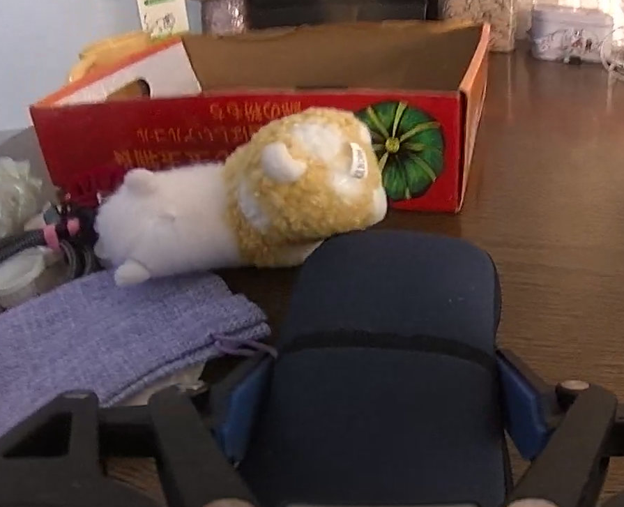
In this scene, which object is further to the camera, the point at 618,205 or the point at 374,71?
the point at 374,71

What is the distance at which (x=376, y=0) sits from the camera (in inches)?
25.09

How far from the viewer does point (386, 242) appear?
16.2 cm

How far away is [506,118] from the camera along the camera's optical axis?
0.41 metres

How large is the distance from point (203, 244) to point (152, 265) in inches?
1.00

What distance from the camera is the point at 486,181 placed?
31.6 cm

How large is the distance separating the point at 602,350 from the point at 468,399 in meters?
0.11

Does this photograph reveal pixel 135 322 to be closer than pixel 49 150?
Yes

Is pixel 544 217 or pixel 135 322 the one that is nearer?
pixel 135 322

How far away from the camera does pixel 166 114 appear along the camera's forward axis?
31.1 centimetres

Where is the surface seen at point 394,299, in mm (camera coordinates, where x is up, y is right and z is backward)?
(-13, 22, -140)

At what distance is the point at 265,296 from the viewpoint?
0.25 meters

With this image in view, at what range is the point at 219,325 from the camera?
0.20 metres

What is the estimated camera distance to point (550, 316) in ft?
0.68

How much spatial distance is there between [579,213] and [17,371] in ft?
1.00

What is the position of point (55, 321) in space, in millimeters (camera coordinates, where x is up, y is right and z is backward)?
(-32, -123, -224)

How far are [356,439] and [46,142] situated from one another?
364mm

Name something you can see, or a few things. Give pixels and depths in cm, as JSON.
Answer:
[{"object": "navy pouch", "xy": [392, 363], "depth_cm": 12.2}, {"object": "red cardboard box", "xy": [196, 128], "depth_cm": 31.1}]
